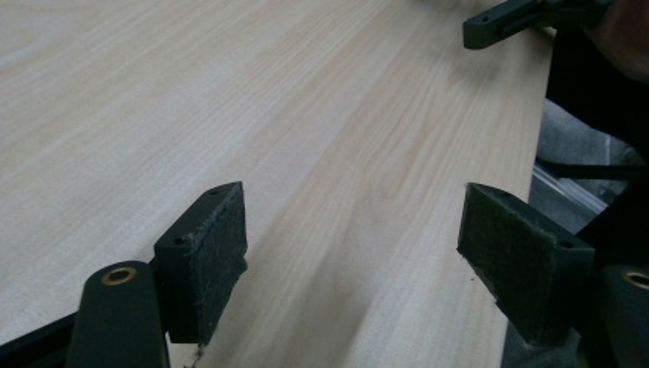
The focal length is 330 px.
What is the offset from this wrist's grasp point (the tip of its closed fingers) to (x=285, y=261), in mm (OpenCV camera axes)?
(-24, 22, 12)

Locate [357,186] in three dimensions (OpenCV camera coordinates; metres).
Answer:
(0.015, 0.001, 0.153)

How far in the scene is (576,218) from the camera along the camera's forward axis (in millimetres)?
1285

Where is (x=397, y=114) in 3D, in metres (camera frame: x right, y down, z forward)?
(0.041, -0.039, 0.187)

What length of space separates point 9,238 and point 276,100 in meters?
0.112

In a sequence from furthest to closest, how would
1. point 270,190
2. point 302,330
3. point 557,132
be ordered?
point 557,132, point 270,190, point 302,330

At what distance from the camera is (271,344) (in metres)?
0.110

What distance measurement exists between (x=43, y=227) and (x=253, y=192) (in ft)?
0.227

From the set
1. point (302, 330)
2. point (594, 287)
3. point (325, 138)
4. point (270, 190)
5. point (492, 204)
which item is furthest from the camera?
point (325, 138)

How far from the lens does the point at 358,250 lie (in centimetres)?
13.7

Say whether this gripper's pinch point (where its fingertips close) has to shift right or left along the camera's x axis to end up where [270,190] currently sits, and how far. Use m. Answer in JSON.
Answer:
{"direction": "left", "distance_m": 0.032}

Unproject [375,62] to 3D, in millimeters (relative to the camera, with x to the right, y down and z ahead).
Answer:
(32, -75, 205)

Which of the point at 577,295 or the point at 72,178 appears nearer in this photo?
the point at 577,295

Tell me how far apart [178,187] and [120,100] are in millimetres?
48

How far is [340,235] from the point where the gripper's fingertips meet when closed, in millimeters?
28

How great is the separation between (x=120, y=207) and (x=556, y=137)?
1.761 metres

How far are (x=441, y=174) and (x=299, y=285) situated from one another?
0.320ft

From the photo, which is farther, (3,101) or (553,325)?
(3,101)

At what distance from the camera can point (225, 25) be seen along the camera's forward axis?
0.180 m

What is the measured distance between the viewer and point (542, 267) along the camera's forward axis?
6.9cm

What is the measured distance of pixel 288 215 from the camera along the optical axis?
13.5 cm

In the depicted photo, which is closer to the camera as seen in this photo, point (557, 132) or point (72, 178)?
point (72, 178)

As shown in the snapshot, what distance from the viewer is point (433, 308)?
0.135 metres

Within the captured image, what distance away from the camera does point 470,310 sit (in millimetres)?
140

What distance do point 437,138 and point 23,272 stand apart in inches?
7.27

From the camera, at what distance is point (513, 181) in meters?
0.190

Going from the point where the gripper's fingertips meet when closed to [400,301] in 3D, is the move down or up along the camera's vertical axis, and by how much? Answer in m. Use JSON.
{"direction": "down", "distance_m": 0.039}
